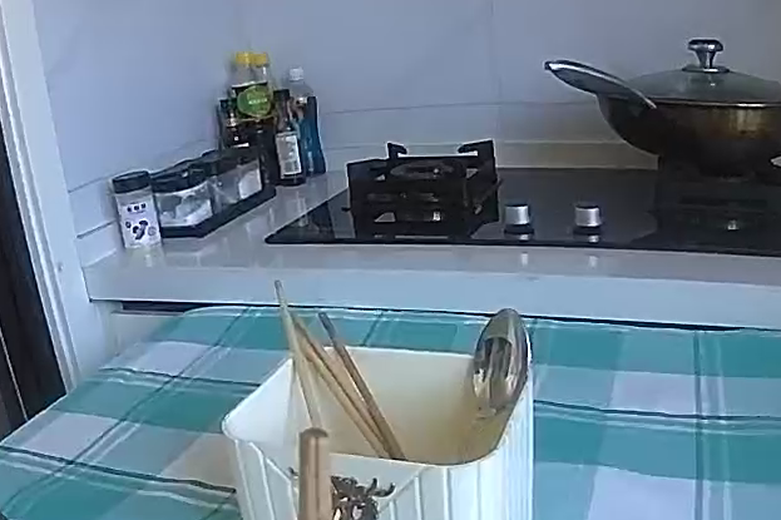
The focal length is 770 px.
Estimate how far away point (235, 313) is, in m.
0.94
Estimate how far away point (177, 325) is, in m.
0.94
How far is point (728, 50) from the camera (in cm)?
104.9
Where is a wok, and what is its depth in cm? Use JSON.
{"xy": [716, 119], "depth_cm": 78.1}
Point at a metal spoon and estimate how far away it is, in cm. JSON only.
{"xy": [500, 362], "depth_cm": 44.5}
